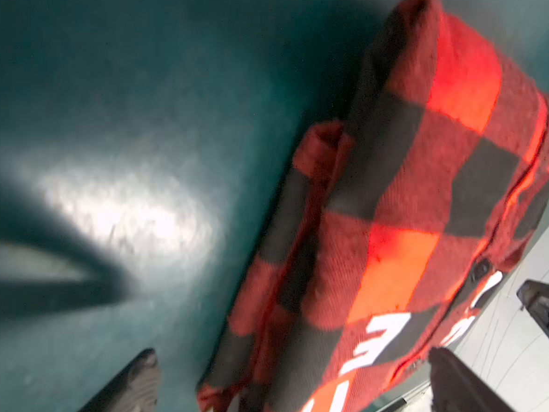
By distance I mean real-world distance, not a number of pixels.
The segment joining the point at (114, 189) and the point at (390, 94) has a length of 7.7 centimetres.
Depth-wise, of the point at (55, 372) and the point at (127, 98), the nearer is the point at (127, 98).
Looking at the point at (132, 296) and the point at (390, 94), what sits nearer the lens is the point at (390, 94).
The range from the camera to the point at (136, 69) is 7.3 centimetres.
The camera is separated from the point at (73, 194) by 8.1 centimetres.
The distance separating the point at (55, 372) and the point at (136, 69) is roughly 9.5 centimetres.
